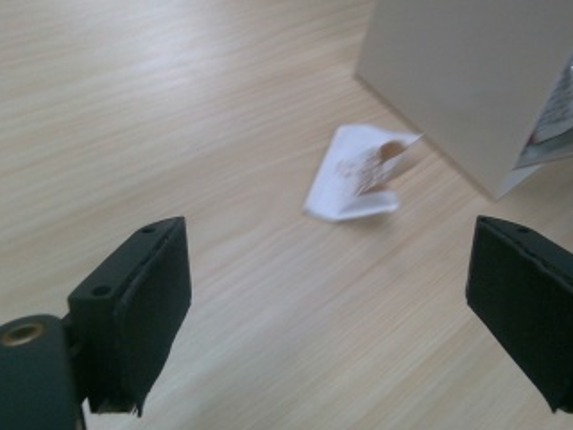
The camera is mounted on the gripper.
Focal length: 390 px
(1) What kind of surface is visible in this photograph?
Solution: The surface is pale and smooth, with a wood-grain appearance.
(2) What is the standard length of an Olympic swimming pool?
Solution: 50 metres
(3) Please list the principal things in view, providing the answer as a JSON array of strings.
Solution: ["black gripper fingers", "small white folded item with brownish markings", "pale box-like object", "wood-grain surface"]
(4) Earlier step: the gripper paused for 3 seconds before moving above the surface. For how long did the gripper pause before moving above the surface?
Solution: 3 seconds
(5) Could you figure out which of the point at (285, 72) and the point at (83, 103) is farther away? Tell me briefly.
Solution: It's the point at (285, 72).
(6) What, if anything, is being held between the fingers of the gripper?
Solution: Nothing
